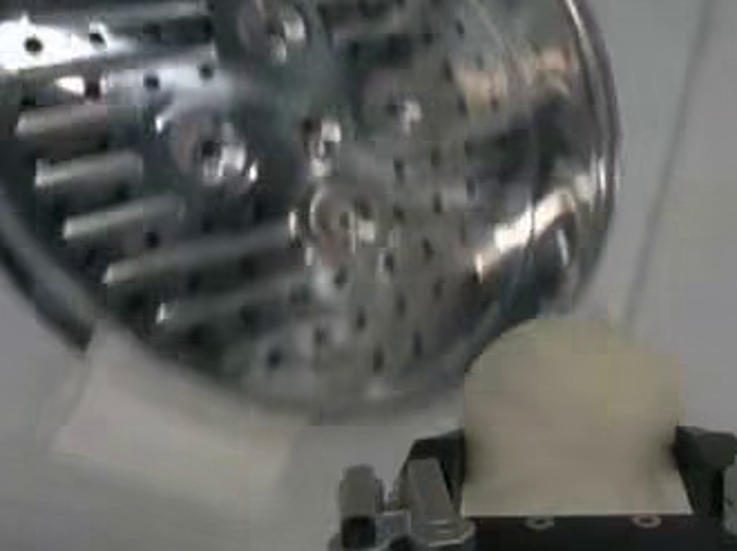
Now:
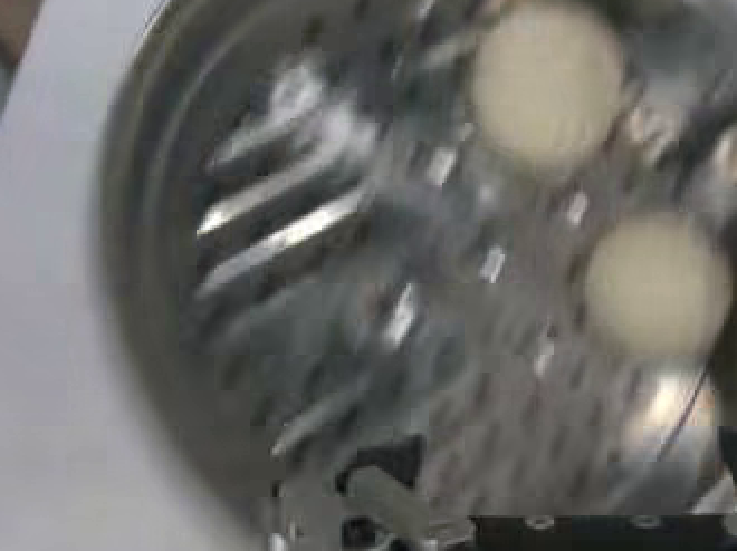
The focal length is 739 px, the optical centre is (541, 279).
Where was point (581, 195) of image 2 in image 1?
[413, 101]
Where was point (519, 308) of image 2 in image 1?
[342, 186]
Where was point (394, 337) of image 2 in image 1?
[218, 174]
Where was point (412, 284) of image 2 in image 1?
[242, 134]
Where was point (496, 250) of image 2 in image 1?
[330, 129]
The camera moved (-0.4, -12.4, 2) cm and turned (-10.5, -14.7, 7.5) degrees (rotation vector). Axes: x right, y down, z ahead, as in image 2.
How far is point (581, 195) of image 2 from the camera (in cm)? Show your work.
Match in image 1: (413, 101)
Lens distortion: small
With the camera's turn undone = (413, 101) rotated by (10.5, 14.7, -7.5) degrees = (570, -40)
Disparity in y = -40 − 195 = -235 px
Pixels from centre = -40 − 279 = -319 px
Depth = (focal length × move down − pixels from centre × move ahead) / disparity = (739 × (-12.4) − (-319) × 2) / (-235) = (-9163.6 − (-638)) / (-235) = -8525.6 / (-235) = 36.3 cm
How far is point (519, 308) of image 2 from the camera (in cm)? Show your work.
Match in image 1: (342, 186)
Lens distortion: small
With the camera's turn undone = (342, 186) rotated by (10.5, 14.7, -7.5) degrees = (513, 64)
Disparity in y = 64 − 308 = -244 px
Pixels from centre = 64 − 279 = -215 px
Depth = (focal length × move down − pixels from centre × move ahead) / disparity = (739 × (-12.4) − (-215) × 2) / (-244) = (-9163.6 − (-430)) / (-244) = -8733.6 / (-244) = 35.8 cm
